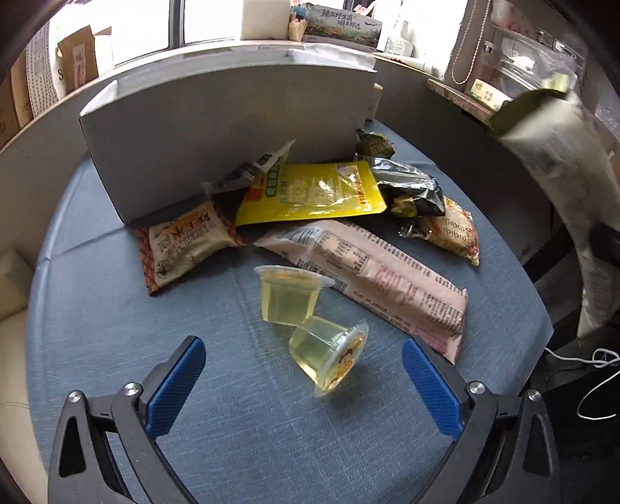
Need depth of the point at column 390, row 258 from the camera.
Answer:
around 16.3 centimetres
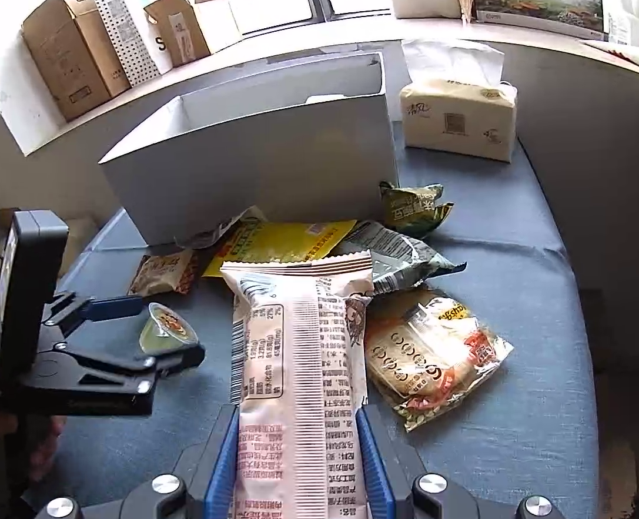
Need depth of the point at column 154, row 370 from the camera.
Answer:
around 19.9 centimetres
